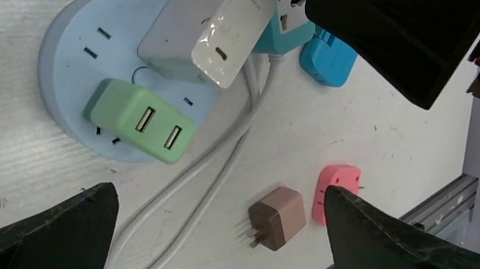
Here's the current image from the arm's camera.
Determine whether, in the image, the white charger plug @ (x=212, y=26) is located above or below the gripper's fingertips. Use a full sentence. The white charger plug @ (x=212, y=26) appears above the gripper's fingertips in the image.
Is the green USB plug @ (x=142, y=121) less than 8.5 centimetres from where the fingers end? yep
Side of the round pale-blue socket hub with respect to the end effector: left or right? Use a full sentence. The lateral correction needed for the round pale-blue socket hub is to the left.
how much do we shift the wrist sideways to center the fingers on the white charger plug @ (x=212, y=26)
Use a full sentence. Centering the tool tip on the white charger plug @ (x=212, y=26) calls for a sideways translation of 0.5 centimetres to the left.
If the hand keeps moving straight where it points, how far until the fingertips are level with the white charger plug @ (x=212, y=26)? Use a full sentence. Ignoring sideways offset, the white charger plug @ (x=212, y=26) is ahead of the fingertips along the gripper's axis by 7.4 centimetres.
